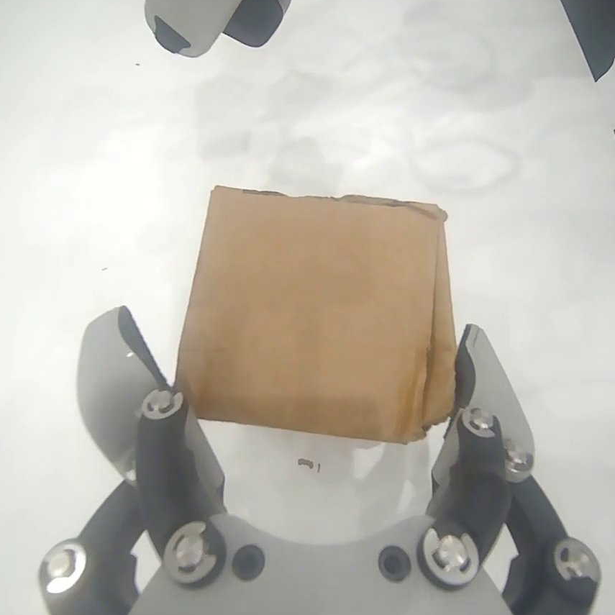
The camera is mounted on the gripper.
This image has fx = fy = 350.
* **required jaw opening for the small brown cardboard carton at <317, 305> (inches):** 3.3
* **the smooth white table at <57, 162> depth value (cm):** 23.4
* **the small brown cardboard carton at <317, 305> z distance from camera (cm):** 10.8
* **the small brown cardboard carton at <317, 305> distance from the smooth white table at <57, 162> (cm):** 25.1
